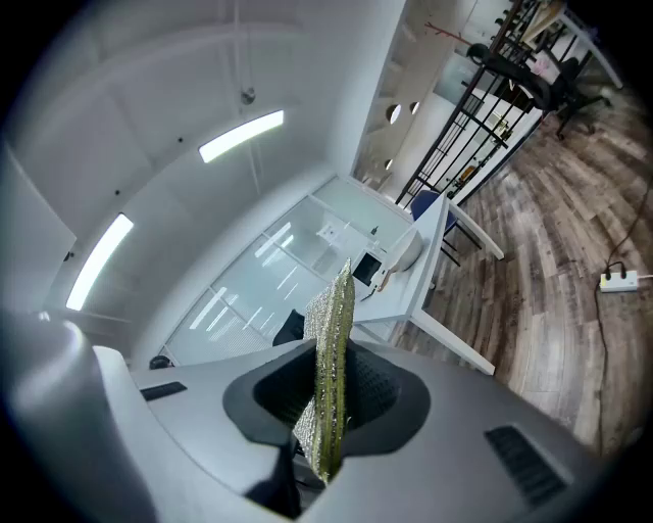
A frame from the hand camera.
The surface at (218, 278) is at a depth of 1.89 m.
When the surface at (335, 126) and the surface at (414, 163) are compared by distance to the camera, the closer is the surface at (335, 126).
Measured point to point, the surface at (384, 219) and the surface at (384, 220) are 0.03 m apart.
